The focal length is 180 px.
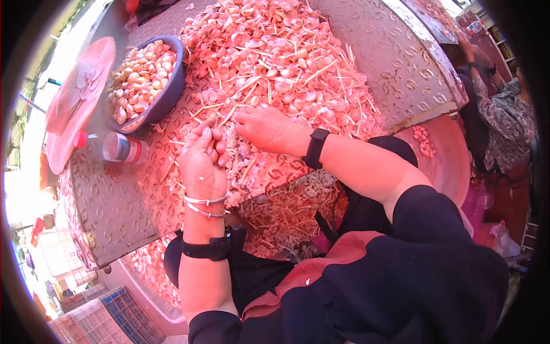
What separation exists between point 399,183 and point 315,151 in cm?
13.5

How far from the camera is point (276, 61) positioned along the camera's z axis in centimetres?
31.3

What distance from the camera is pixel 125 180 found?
338mm

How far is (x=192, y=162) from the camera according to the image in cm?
21.2

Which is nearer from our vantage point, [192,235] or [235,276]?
[192,235]

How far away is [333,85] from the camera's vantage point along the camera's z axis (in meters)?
0.34

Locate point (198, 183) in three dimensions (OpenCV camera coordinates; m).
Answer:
(-0.097, 0.006, 0.212)

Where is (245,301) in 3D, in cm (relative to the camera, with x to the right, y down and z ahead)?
(-5.9, 25.1, 29.6)

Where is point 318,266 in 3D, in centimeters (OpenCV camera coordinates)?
(7.7, 14.9, 26.8)

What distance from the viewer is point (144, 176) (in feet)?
1.25

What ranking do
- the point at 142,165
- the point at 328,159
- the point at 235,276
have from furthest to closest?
the point at 142,165
the point at 235,276
the point at 328,159

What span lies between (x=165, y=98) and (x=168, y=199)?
0.786 feet

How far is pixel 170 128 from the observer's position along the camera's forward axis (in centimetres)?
38.2

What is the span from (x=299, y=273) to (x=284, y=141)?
246 mm

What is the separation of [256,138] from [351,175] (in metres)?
0.16

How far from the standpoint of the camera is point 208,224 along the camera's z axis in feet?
0.74

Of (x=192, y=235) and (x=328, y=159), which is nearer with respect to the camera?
(x=192, y=235)

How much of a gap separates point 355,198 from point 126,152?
0.52m

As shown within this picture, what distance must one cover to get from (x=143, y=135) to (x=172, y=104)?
133 millimetres

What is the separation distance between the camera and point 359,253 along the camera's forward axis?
24.5 centimetres

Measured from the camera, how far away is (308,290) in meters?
0.25

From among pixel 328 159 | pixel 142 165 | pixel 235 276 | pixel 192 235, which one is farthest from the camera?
pixel 142 165
